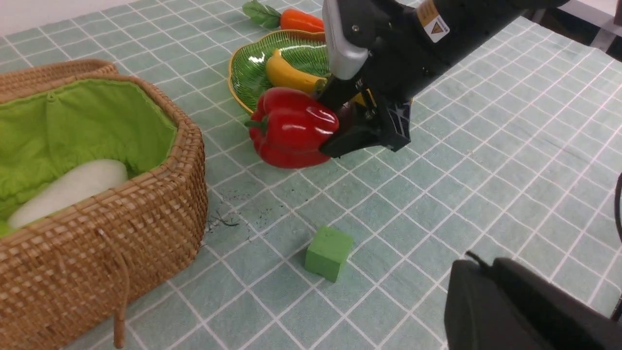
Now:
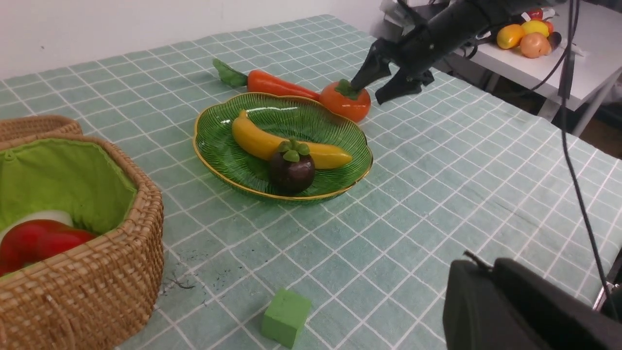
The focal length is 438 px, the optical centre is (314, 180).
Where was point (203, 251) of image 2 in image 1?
[244, 191]
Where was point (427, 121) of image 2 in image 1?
[470, 55]
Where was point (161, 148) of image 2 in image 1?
[197, 91]
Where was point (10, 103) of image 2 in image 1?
[48, 49]
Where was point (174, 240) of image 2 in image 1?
[216, 181]
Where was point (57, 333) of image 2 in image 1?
[111, 265]
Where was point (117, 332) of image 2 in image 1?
[167, 266]
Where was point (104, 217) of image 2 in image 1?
[148, 156]
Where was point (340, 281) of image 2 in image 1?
[381, 219]
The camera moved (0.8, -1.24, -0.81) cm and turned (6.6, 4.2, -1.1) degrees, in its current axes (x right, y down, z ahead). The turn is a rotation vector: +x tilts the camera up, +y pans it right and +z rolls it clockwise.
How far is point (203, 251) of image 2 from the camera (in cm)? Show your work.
Match in image 1: (244, 191)
Lens distortion: small
With the camera's turn undone = (244, 191) rotated by (-6.6, -4.2, 1.1) degrees = (209, 241)
Parallax in y = 241 - 251 = -10 px
Pixels from centre = 241 - 180 = 61 px
Depth = (focal length * move down - pixels from centre * move ahead) / parallax = (438 * (-1.24) - 61 * (-0.81)) / (-10) = (-543.12 - (-49.41)) / (-10) = -493.71 / (-10) = 49.4 cm
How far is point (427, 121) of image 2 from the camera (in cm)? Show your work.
Match in image 1: (470, 55)
Lens distortion: small
With the camera's turn undone = (470, 55) rotated by (-6.6, -4.2, 1.1) degrees = (433, 113)
Parallax in y = 113 - 121 = -8 px, too small to triangulate
Depth ~ 82.6 cm
